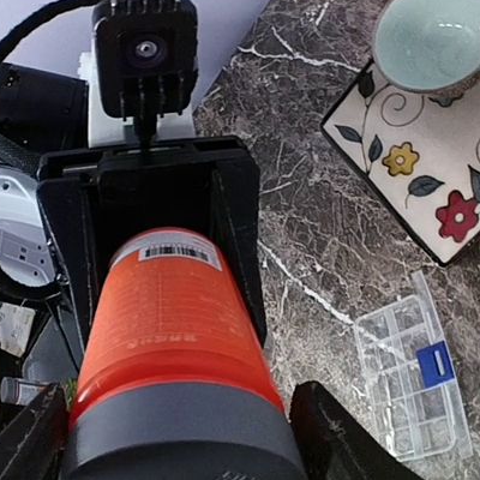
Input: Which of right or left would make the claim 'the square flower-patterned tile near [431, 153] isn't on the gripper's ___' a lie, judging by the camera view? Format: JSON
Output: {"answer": "right"}
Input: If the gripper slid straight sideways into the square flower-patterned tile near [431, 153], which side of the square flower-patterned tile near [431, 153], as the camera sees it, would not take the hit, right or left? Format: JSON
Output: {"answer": "right"}
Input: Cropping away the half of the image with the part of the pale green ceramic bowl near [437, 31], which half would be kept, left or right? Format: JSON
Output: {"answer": "left"}
